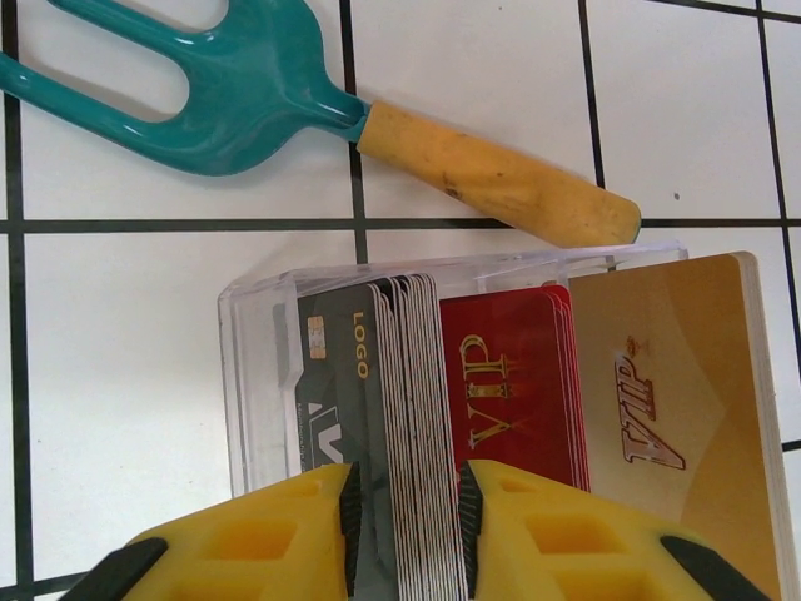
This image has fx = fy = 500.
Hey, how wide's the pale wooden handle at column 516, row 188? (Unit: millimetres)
Something like 22 millimetres.

